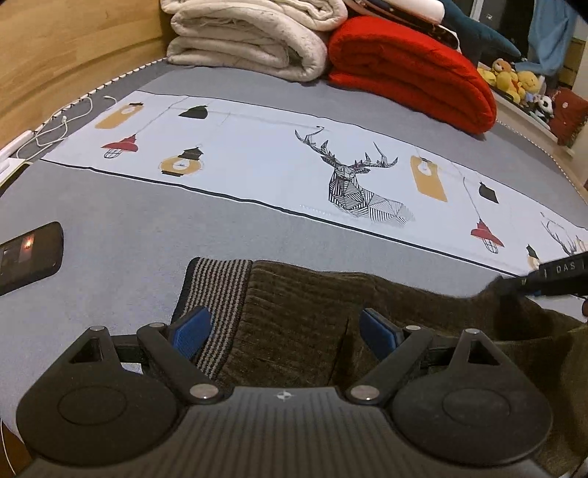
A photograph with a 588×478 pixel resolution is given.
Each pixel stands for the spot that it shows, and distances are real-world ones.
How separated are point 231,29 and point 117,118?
0.459 m

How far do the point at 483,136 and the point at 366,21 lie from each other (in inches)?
21.93

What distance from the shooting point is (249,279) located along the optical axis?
0.177 m

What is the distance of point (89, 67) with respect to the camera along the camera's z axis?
46.8cm

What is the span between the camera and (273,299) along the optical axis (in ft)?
0.571

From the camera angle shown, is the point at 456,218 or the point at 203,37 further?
the point at 203,37

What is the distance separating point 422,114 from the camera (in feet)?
2.270

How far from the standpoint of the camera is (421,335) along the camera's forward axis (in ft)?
0.295

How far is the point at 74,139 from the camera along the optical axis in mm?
372

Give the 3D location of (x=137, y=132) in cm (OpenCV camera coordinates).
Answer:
(-26.0, -20.0, 40.0)

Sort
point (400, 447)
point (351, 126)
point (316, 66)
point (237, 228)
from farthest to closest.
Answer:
point (316, 66) → point (351, 126) → point (237, 228) → point (400, 447)

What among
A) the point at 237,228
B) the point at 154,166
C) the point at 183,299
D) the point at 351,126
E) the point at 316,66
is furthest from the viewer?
the point at 316,66

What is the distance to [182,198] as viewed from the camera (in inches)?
12.06

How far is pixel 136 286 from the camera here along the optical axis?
0.224m

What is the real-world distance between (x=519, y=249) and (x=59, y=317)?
0.645 m

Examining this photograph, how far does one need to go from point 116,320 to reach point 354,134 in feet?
1.593

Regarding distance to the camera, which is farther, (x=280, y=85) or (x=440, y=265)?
(x=280, y=85)

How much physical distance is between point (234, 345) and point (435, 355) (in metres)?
0.110

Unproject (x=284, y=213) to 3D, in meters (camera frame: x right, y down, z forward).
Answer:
(-0.002, -0.038, 0.313)

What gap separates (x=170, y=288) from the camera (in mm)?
230

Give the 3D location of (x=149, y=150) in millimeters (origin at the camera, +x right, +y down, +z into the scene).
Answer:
(-208, -146, 364)

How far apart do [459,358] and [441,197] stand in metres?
0.399

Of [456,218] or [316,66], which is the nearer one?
[456,218]
